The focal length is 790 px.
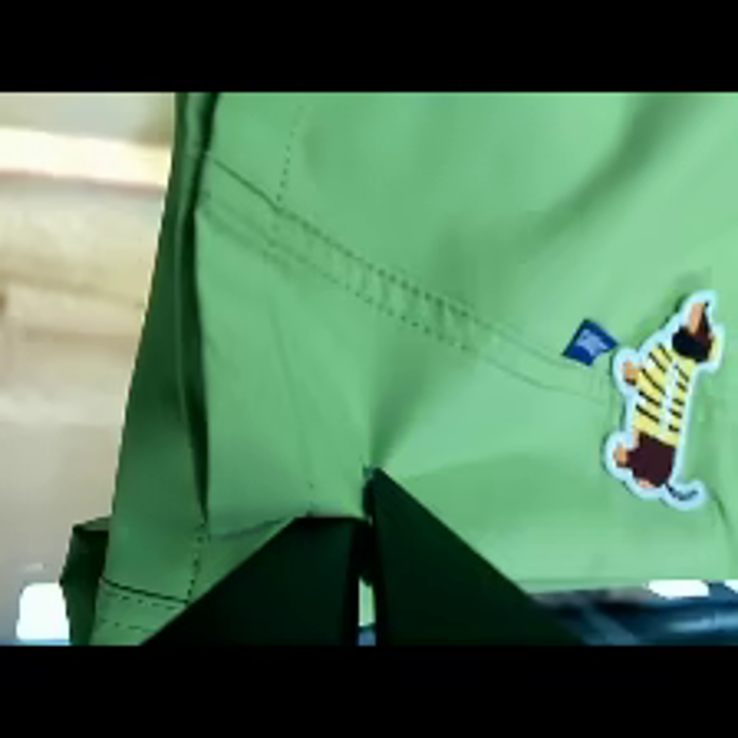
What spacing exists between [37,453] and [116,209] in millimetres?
59

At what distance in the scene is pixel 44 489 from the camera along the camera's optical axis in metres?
0.184

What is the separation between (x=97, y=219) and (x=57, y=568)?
0.277 ft

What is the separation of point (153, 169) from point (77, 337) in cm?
4.1

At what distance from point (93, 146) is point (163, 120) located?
0.016m

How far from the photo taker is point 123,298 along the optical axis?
17.7 cm

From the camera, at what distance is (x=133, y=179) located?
0.560ft

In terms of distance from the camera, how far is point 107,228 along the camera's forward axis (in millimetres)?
171

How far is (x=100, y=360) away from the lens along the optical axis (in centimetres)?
18.0

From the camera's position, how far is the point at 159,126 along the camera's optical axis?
17.0cm

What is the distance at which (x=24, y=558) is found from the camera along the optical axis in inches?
7.40

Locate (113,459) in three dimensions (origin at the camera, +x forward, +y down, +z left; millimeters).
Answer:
(189, 19, 55)

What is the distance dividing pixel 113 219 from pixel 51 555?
8.2 cm

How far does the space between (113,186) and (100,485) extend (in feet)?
0.231

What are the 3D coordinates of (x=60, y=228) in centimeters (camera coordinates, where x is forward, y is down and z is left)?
(16.8, -3.2, 6.0)

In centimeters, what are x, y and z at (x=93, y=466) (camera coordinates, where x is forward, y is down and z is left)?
(18.7, 2.0, 5.9)

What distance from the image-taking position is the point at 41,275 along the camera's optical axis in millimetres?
169

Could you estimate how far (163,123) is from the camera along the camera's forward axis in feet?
0.558
